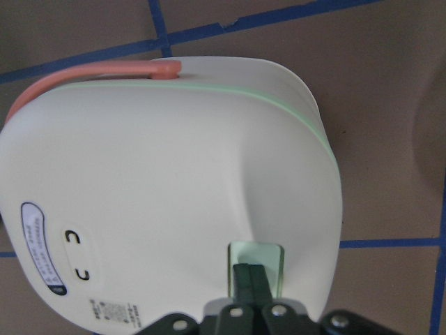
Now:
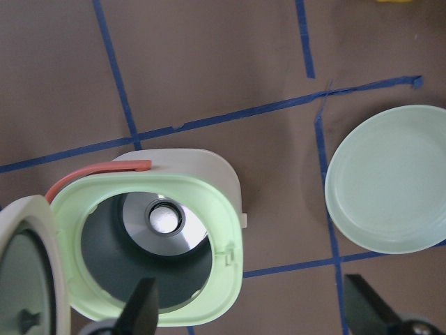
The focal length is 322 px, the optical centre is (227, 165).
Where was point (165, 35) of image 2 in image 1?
out of view
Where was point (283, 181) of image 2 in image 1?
[386, 120]
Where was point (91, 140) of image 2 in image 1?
[102, 43]
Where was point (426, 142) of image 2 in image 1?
out of view
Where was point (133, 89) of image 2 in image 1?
out of view
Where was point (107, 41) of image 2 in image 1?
out of view
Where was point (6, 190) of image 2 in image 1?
[0, 111]
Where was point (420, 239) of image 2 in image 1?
out of view
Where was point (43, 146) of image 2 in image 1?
[39, 51]
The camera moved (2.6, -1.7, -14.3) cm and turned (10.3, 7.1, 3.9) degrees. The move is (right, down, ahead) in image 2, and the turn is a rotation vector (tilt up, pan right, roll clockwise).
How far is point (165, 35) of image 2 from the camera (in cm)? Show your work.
Match in image 1: out of view, so can't triangulate
Depth ≈ 40.4 cm
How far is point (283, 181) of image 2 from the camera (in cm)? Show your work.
Match in image 1: (386, 120)
Lens distortion: small
Without the rotation = (386, 120) rotated by (-10.3, -7.1, -3.9) degrees = (336, 170)
Shift in x = 336 - 283 = 53 px
Pixels from centre = 336 - 227 = 109 px
Depth = (focal length × move right - pixels from centre × move ahead) / shift = (322 × 2.6 - 109 × (-14.3)) / 53 = (837.2 - (-1558.7)) / 53 = 2395.9 / 53 = 45.2 cm
